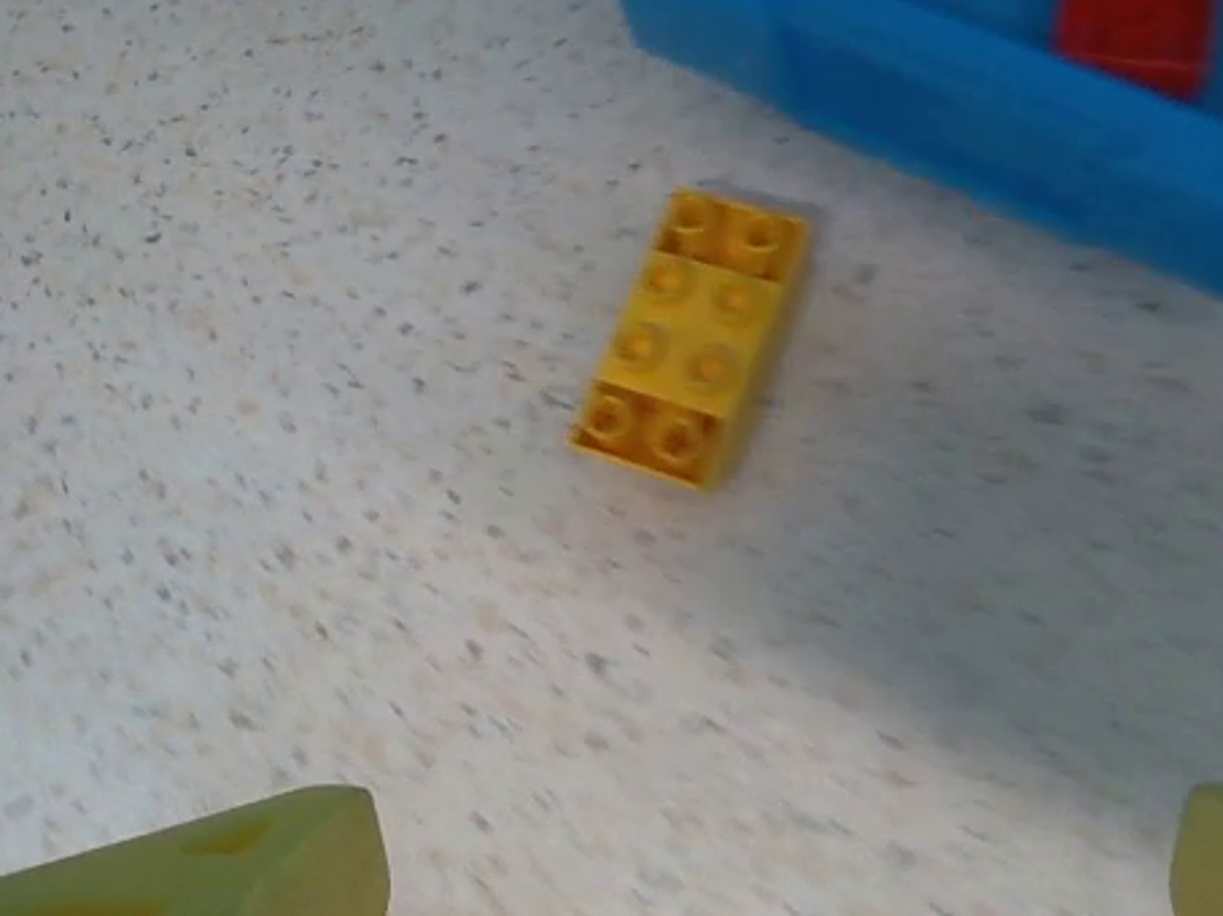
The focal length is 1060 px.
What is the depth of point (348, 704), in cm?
23.0
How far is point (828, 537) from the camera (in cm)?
22.5
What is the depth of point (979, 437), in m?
0.226
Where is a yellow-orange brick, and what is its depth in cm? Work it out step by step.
Pixel: (693, 335)
Opposite edges: (647, 470), (756, 197)
Span in the image = √((756 - 647)² + (470 - 197)²) = 294 px
Physical span ≈ 6.4 cm
Depth = focal length × physical span / span in the image = 1060 × 6.4 / 294 = 23.1 cm
